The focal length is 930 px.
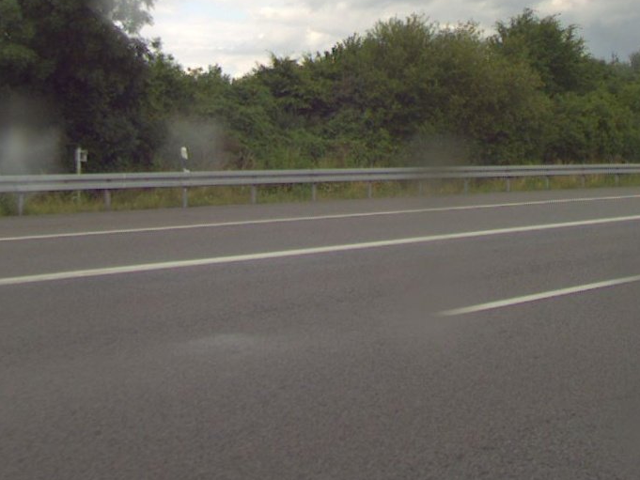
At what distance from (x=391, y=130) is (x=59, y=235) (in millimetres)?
29338

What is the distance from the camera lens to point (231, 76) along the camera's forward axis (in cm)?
4604

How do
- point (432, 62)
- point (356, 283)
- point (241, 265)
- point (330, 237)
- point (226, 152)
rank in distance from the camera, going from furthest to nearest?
point (432, 62) → point (226, 152) → point (330, 237) → point (241, 265) → point (356, 283)

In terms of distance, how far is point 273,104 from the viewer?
1551 inches

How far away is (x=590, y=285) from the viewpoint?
32.5ft

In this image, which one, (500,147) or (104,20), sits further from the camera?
(500,147)

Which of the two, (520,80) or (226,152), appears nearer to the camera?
(226,152)

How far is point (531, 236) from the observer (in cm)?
1438

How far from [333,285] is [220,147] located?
2700cm

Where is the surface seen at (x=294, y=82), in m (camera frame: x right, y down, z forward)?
(-1.18, -7.03, 42.81)

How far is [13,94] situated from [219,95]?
12933 mm

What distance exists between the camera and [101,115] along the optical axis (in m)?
30.3

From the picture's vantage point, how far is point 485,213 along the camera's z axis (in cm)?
1824

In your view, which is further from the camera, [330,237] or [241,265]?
[330,237]

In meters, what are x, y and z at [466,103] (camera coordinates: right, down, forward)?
(6.45, -5.82, 41.62)

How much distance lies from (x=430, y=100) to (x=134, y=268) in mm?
32915

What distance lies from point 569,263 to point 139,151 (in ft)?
76.5

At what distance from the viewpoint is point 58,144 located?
28.2m

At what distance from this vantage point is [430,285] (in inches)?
376

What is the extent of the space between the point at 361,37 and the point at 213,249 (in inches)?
1460

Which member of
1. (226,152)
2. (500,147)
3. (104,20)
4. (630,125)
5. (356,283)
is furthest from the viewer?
(630,125)

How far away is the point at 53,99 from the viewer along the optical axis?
27958mm

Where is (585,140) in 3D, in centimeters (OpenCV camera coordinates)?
(1412, -524, 5119)
